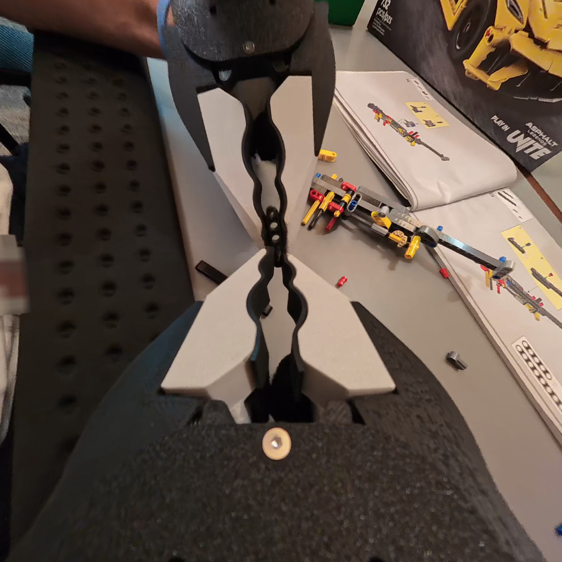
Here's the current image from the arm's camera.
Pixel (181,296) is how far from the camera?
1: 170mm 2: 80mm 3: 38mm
1: 170mm
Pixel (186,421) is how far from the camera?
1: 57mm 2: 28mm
1: 57mm
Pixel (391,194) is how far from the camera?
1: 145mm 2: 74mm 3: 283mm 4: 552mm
3: 283mm
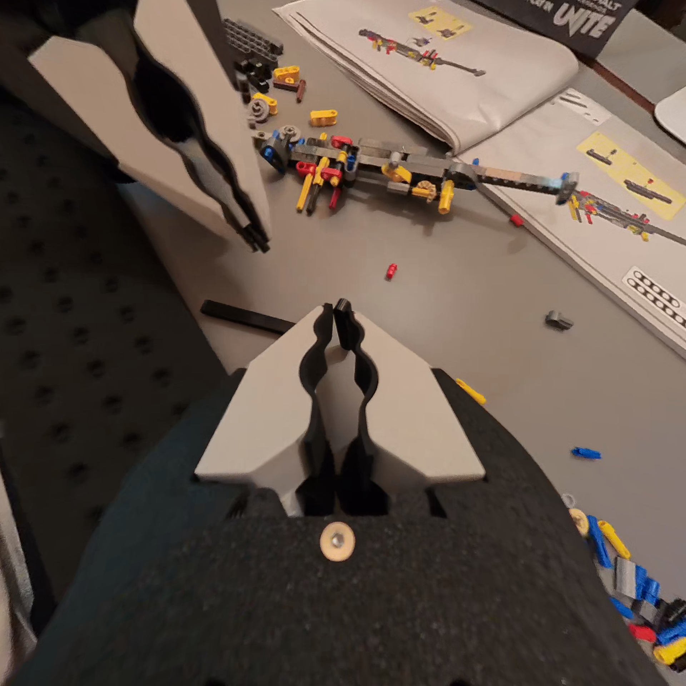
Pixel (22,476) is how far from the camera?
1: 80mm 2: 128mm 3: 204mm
2: 128mm
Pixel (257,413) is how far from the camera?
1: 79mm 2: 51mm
1: 79mm
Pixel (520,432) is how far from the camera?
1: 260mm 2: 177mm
2: 177mm
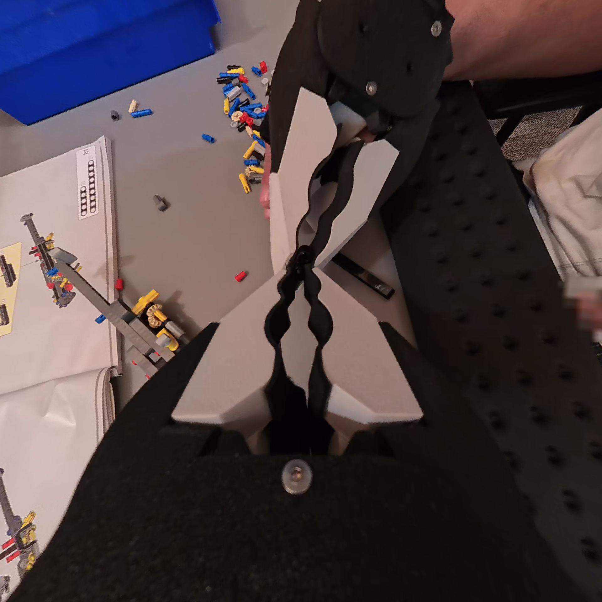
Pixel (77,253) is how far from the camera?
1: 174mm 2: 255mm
2: 255mm
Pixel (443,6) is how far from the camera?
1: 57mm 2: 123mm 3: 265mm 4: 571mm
2: 123mm
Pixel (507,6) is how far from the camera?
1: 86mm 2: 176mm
2: 176mm
